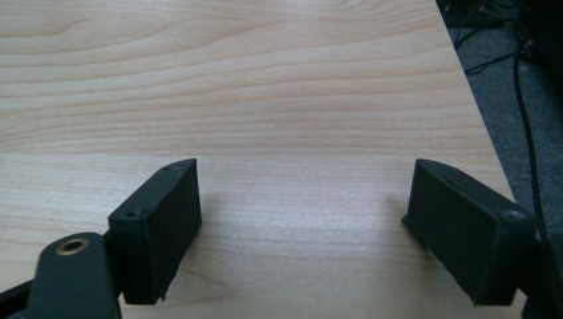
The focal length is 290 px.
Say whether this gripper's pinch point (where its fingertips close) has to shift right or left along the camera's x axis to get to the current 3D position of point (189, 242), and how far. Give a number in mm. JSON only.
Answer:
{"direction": "left", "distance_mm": 37}

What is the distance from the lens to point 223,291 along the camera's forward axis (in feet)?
0.303

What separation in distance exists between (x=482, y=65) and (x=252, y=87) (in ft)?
4.459

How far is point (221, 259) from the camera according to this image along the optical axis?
0.319 feet

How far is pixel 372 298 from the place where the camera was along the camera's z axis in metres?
0.091

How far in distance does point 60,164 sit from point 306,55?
0.390ft

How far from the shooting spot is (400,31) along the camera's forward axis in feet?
0.505

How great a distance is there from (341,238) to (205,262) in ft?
0.155

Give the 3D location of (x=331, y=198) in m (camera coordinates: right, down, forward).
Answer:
(0.019, 0.015, 0.108)

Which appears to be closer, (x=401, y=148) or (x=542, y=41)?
(x=401, y=148)

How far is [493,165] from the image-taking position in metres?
0.114

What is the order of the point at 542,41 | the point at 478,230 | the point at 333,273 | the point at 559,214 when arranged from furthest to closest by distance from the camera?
1. the point at 542,41
2. the point at 559,214
3. the point at 333,273
4. the point at 478,230

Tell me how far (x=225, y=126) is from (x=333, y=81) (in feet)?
0.181

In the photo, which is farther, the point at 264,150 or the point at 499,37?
the point at 499,37

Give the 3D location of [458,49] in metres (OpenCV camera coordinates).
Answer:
(0.744, -0.458, 1.199)

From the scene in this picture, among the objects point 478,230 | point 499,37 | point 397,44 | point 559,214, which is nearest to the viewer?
point 478,230

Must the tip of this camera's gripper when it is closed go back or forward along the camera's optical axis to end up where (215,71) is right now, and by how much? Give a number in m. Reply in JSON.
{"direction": "forward", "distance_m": 0.027}

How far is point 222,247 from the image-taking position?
0.325 ft

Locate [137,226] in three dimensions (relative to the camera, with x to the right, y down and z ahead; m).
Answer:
(-0.031, 0.015, 0.062)

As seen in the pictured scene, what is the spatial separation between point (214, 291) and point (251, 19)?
0.449ft

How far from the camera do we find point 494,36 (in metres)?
1.235

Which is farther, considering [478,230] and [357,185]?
[357,185]

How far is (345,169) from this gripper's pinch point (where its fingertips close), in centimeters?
1.7

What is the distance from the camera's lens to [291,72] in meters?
0.139

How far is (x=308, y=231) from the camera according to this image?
102 millimetres

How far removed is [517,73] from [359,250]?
142.6 centimetres

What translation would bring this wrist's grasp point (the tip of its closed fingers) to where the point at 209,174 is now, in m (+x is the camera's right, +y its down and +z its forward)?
(-0.037, 0.000, 0.000)
